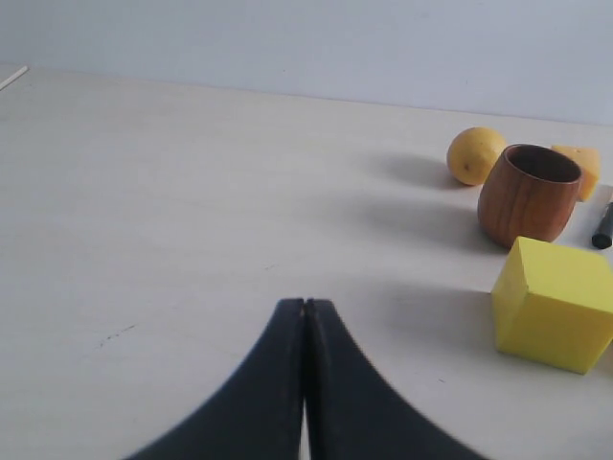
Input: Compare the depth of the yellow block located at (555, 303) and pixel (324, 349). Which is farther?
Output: The yellow block located at (555, 303)
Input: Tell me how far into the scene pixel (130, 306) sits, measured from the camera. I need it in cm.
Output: 33.9 cm
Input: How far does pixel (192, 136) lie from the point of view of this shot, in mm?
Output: 553 mm
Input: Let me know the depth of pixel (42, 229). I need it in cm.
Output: 40.0 cm
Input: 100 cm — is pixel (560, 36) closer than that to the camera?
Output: Yes
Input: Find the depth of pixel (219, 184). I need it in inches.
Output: 18.7 in
